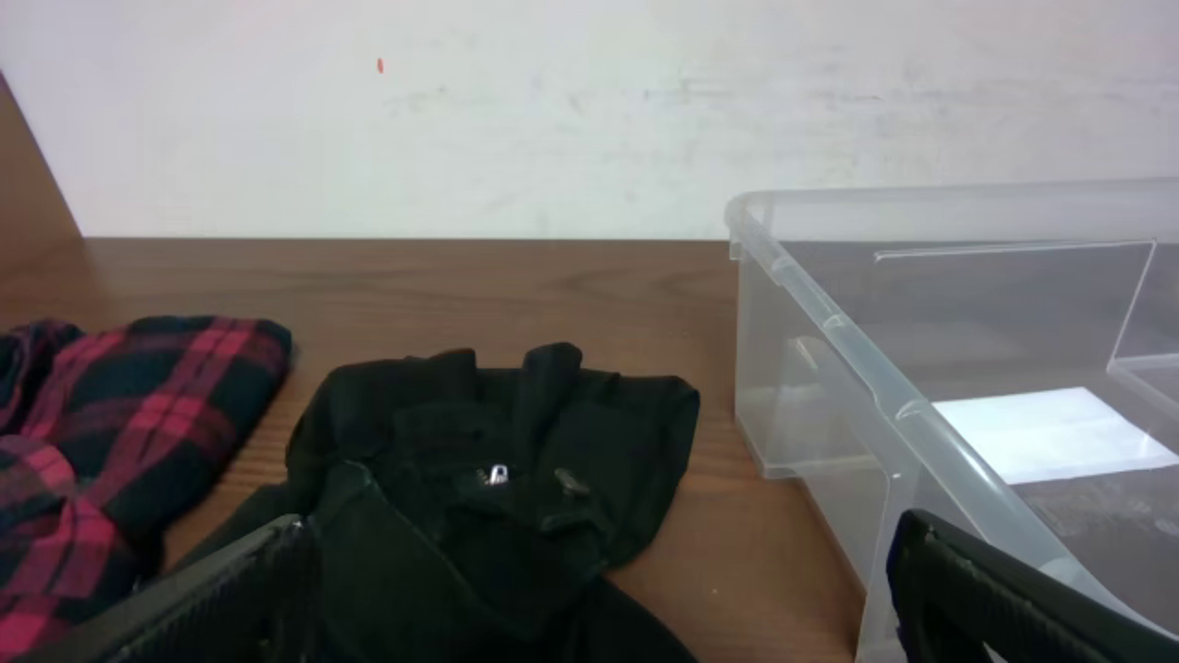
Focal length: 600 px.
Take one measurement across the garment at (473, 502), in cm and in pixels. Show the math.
Real span ≈ 18.6 cm
Opposite edges: (243, 504), (669, 502)
Span in pixels = √((669 - 243)² + (504 - 502)²) = 426 px
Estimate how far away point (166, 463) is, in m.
0.29
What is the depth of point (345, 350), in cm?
43.3
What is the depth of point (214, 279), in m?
0.53
